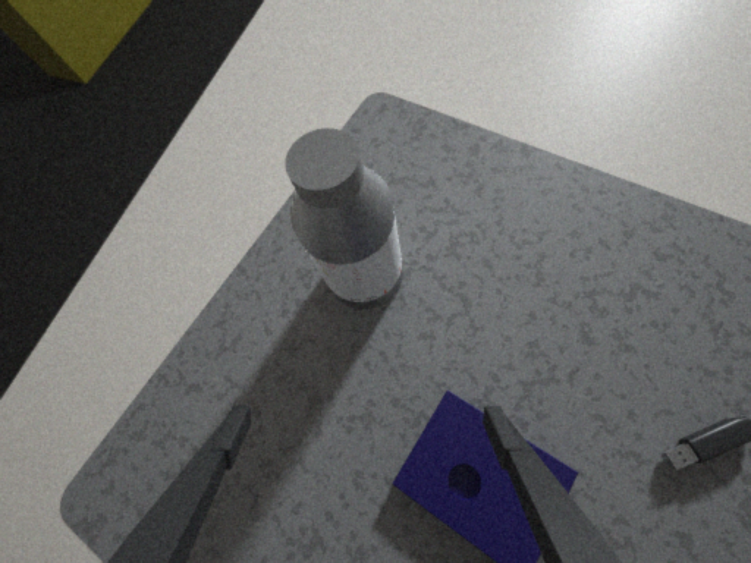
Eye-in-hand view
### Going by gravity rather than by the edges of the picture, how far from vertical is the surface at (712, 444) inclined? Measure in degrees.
about 89°

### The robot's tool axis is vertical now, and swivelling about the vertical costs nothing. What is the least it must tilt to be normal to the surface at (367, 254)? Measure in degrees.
about 89°

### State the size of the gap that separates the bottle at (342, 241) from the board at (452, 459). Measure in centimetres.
about 6 centimetres

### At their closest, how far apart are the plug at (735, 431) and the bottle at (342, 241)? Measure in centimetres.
about 16 centimetres

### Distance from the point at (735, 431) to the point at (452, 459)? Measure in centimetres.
about 14 centimetres

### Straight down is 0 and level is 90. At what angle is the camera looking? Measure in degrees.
about 23°

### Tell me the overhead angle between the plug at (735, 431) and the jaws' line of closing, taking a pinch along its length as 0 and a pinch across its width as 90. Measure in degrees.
about 22°

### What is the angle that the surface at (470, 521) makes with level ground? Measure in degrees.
about 0°

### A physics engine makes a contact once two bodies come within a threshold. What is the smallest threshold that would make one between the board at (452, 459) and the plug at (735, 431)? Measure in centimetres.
about 4 centimetres

